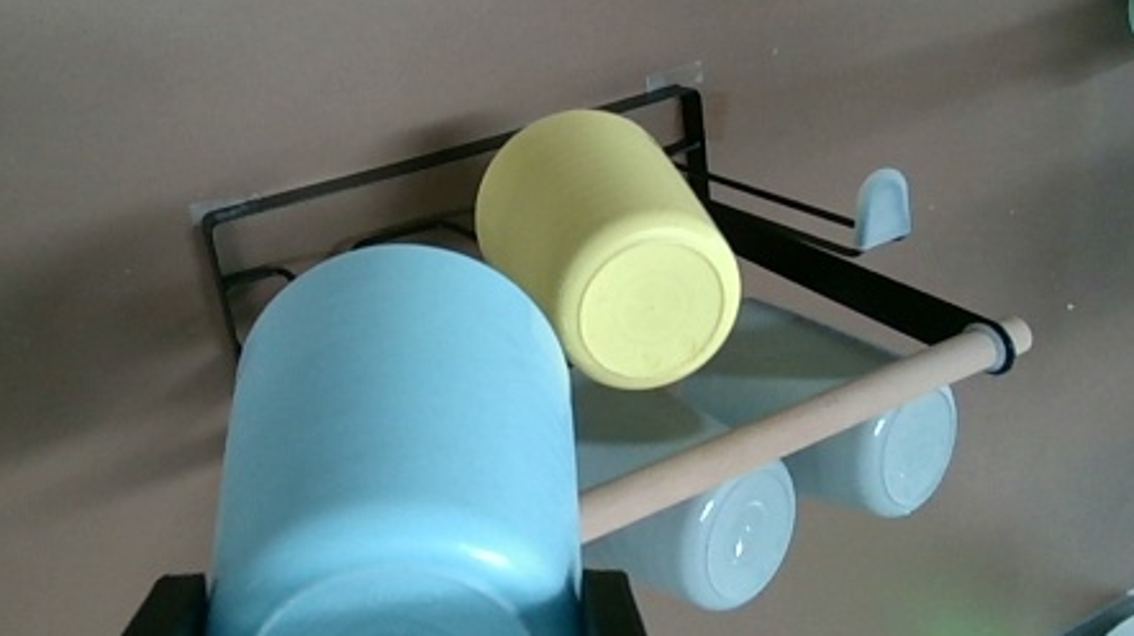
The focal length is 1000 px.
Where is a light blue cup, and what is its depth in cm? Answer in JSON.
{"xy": [393, 603], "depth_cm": 13.5}
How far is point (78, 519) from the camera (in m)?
0.40
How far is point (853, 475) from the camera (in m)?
0.35
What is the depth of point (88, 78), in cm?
35.9
